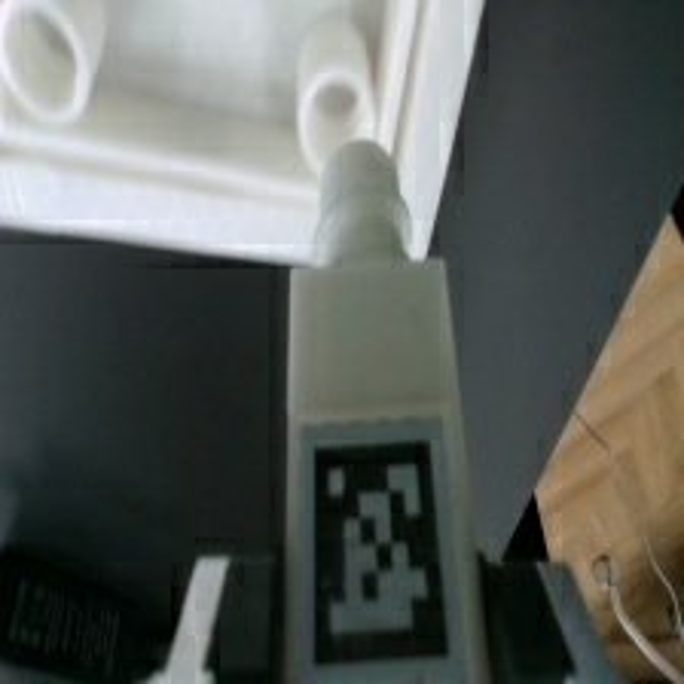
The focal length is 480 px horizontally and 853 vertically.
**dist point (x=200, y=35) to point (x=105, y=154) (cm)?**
5.0cm

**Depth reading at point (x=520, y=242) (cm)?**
28.3cm

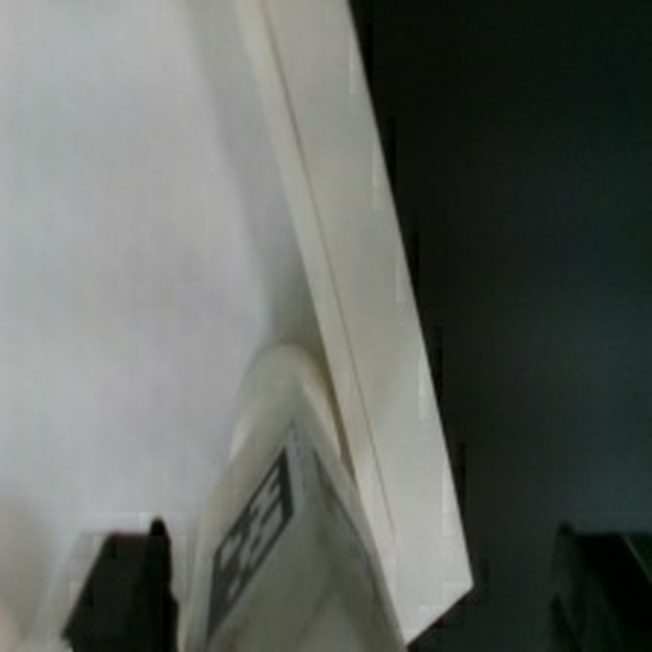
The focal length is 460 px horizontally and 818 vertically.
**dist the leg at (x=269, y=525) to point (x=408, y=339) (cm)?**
6.2cm

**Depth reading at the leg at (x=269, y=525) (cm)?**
8.7cm

